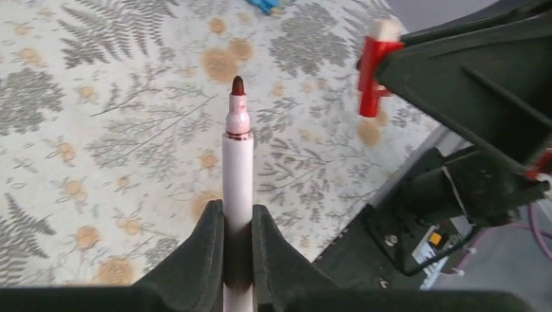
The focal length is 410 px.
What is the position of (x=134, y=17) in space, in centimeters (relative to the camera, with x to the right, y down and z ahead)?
(-15.2, -14.8, 42.7)

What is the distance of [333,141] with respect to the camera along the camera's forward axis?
0.52m

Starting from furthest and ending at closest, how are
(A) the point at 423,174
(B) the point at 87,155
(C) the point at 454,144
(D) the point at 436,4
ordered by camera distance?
1. (D) the point at 436,4
2. (C) the point at 454,144
3. (A) the point at 423,174
4. (B) the point at 87,155

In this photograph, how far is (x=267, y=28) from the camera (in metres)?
0.53

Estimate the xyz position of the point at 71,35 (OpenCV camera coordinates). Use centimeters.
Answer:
(-19.8, -11.7, 38.2)

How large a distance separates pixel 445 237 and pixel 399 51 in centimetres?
44.9

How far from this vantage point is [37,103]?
343 mm

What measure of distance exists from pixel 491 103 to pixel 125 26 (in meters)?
0.36

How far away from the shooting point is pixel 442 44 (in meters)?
0.17

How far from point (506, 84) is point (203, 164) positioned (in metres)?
0.29

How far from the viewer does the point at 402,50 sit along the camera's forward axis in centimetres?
16.9

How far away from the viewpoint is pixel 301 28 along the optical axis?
560mm

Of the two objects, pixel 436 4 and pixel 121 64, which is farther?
pixel 436 4

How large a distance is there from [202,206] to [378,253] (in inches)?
8.78

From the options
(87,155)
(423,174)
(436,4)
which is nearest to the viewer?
(87,155)

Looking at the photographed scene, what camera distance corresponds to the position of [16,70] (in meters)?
0.34

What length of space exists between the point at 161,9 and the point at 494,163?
390mm

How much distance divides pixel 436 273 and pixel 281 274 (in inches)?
19.75

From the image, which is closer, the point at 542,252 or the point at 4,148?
the point at 4,148

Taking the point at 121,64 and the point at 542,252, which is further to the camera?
the point at 542,252

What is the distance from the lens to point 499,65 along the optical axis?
0.18 metres

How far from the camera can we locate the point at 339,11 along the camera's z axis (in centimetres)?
61.7

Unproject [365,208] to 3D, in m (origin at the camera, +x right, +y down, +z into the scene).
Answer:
(0.108, 0.064, 0.505)
